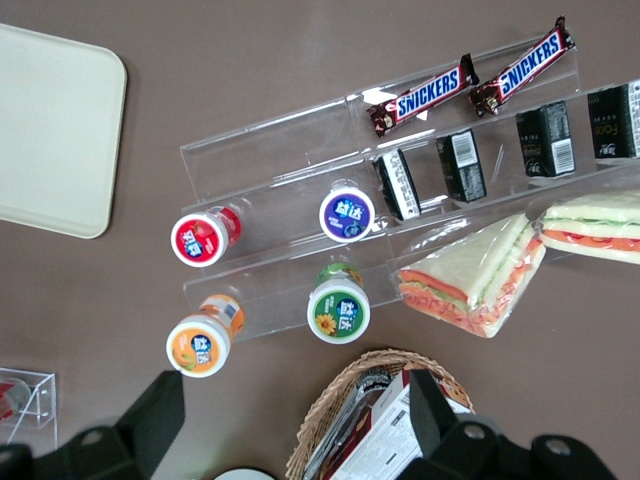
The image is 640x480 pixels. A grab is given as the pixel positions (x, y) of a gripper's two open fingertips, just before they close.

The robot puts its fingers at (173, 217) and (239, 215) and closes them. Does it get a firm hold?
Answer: Yes

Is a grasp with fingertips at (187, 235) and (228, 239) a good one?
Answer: No

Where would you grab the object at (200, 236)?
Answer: [[167, 233], [248, 241]]

